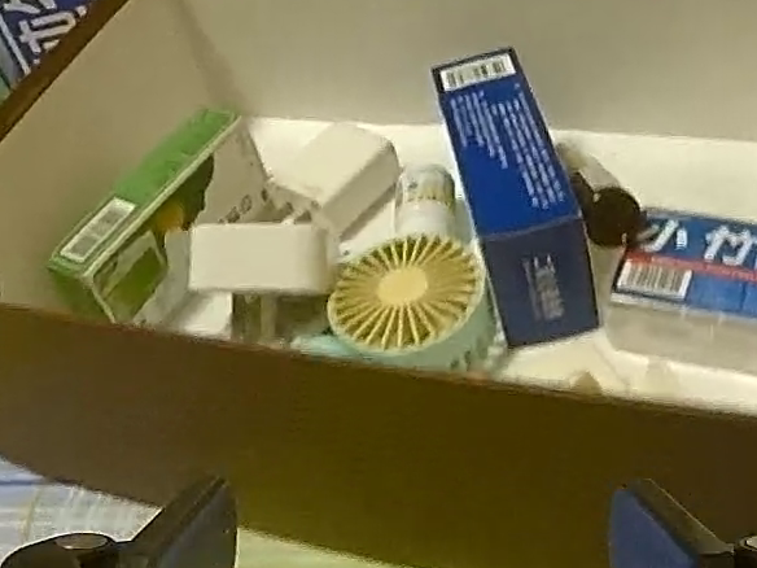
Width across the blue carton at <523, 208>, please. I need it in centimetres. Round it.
about 4 centimetres
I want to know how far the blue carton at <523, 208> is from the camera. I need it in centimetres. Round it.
about 35 centimetres
